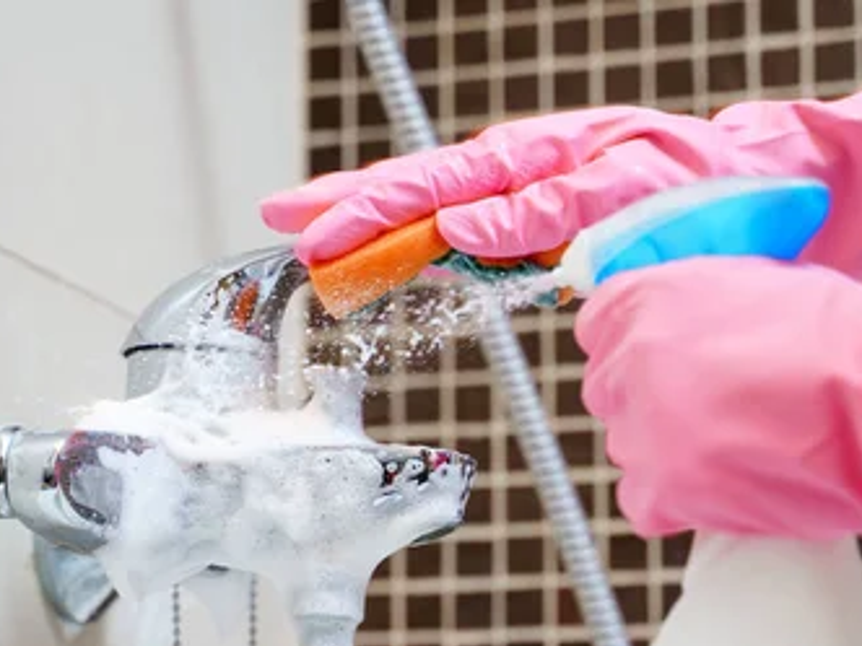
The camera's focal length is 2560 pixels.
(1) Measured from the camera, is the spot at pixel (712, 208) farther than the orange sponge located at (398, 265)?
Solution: Nope
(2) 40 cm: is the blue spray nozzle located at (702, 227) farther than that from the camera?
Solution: Yep
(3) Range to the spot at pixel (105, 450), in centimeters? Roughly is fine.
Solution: ~77 cm
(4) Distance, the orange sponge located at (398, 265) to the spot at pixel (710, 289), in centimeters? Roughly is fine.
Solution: ~17 cm
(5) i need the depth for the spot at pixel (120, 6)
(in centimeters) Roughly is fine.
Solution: ~100 cm
